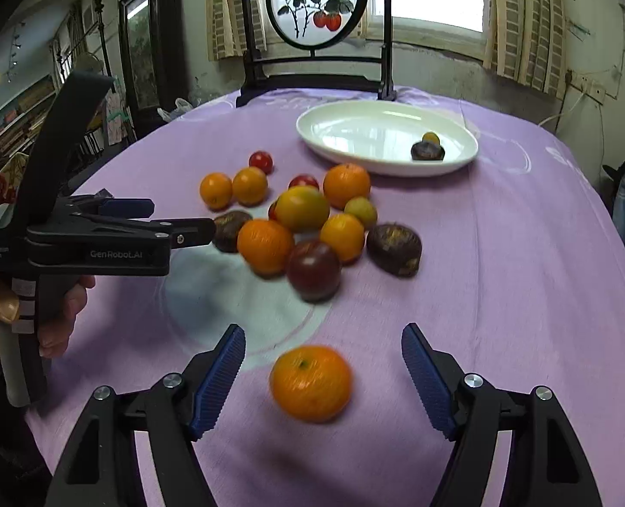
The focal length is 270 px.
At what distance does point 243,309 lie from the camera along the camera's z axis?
0.602 ft

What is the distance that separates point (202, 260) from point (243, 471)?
171mm

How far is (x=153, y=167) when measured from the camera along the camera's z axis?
0.369 m

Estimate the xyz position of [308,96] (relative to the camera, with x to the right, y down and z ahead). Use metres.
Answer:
(-0.013, -0.361, 0.536)

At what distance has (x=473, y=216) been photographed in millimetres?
234

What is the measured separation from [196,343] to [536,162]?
0.511 m

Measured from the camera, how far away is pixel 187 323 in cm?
17.7

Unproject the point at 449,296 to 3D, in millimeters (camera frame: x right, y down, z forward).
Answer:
(101, 31, 175)

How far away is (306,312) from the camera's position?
0.179 meters

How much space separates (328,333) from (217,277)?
101 millimetres

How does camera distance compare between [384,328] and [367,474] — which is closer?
[367,474]

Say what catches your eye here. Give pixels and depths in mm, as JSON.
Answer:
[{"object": "table", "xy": [517, 267], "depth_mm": 182}, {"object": "lone orange", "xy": [311, 383], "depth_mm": 116}]

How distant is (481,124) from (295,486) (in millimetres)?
581

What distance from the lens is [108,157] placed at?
146.1 cm

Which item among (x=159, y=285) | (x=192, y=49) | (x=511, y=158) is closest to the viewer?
(x=159, y=285)

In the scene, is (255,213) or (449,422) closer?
(449,422)

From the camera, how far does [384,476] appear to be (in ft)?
0.327

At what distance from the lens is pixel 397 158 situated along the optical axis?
12.12 inches
